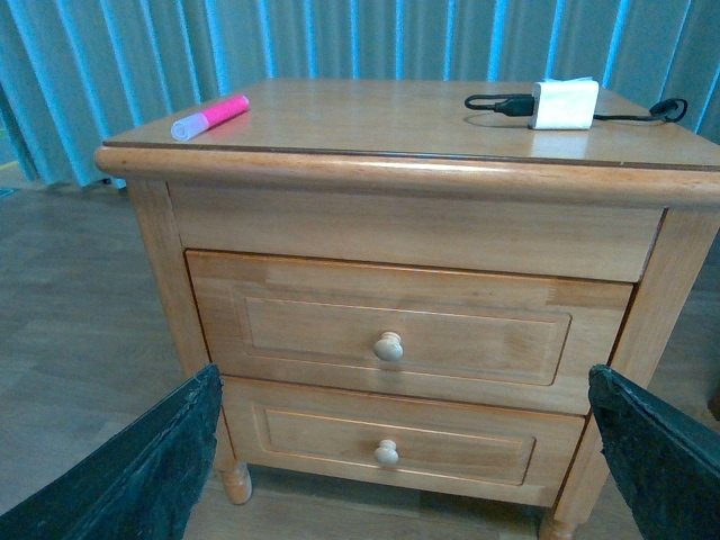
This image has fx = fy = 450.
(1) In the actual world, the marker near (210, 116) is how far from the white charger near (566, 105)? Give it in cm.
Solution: Approximately 29.5 centimetres.
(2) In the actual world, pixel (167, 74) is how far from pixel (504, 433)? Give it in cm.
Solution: Approximately 141.4 centimetres.
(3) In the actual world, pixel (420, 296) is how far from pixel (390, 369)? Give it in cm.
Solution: Approximately 8.9 centimetres.
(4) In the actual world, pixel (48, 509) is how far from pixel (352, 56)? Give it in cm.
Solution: Approximately 138.3 centimetres.
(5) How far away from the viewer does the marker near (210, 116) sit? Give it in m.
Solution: Approximately 0.379 metres.
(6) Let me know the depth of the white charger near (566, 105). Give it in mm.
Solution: Approximately 361 millimetres.
